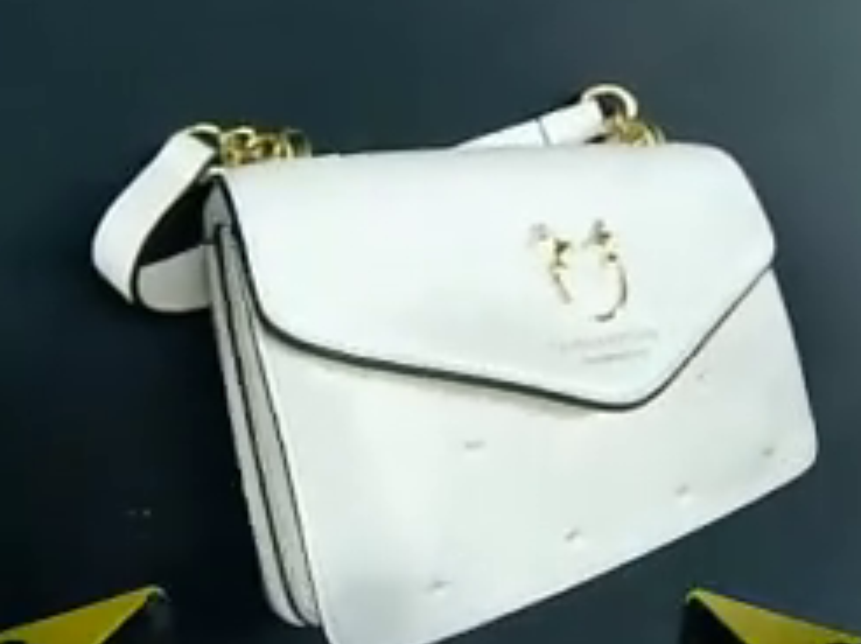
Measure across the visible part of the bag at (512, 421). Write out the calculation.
True span ≈ 13.5 cm
Opposite edges: (392, 154), (583, 578)
Span in the image = √((583 - 392)² + (578 - 154)²) = 465 px
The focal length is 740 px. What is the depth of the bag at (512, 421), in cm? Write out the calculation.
Depth = focal length × true span / span in the image = 740 × 13.5 / 465 = 21.5 cm
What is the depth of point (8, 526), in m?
0.197
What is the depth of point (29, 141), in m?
0.213
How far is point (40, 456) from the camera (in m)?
0.204
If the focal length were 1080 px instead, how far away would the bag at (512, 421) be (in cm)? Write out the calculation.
Depth = focal length × true span / span in the image = 1080 × 13.5 / 465 = 31.4 cm
